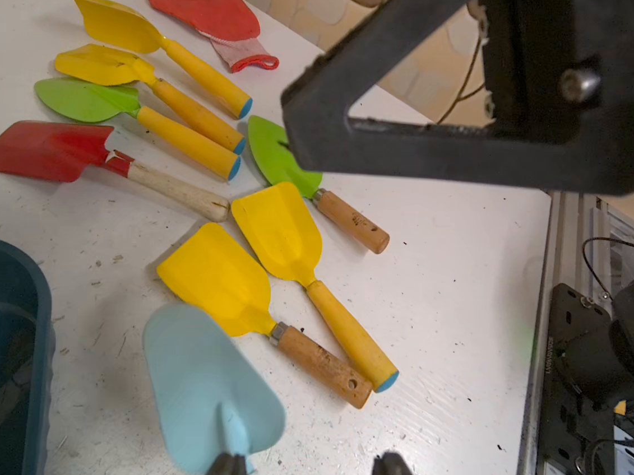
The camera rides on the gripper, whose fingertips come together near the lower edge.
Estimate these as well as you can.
The forward distance from the fingertips along the gripper's pointing direction to the white handle at (197, 198) is 26 cm.
Distance from the fingertips to the bright green shovel at (268, 140): 36 cm.
The side-to-side move that centers the gripper on the white handle at (197, 198) is 10 cm to the left.
